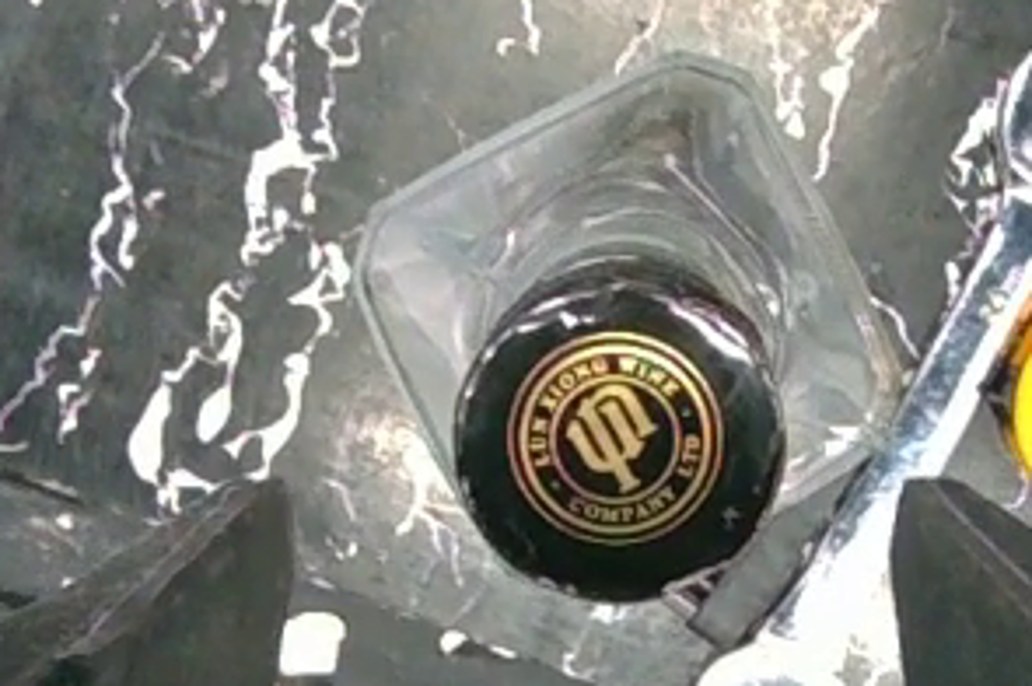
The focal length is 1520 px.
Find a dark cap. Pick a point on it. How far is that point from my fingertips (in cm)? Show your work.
Where the fingertips would meet: at (588, 508), depth ≈ 14.9 cm
Dark cap: at (620, 400), depth ≈ 13.4 cm
Ahead = object depth − fingertip depth = 13.4 − 14.9 = -1.5 cm
Right of the fingertips ≈ 0.3 cm
Down from the fingertips ≈ -1.1 cm
Straight-line distance = √(ahead² + right² + down²) = √((-1.5)² + 0.3² + (-1.1)²) = 1.9 cm
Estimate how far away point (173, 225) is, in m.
0.410
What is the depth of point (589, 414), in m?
0.135
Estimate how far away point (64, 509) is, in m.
0.423
